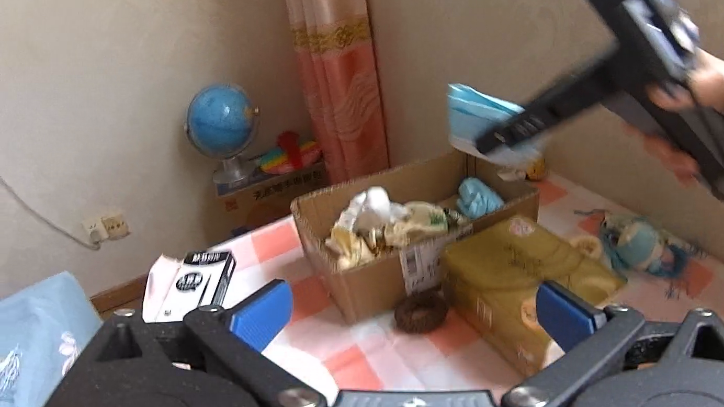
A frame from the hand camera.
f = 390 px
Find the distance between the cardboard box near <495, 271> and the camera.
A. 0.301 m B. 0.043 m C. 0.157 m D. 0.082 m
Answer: A
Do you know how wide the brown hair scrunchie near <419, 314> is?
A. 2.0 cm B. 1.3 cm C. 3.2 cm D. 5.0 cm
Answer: D
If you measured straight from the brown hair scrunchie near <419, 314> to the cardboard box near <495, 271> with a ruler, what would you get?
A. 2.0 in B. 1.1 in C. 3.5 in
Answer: C
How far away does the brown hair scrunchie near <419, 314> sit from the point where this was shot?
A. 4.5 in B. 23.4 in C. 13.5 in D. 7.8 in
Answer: C
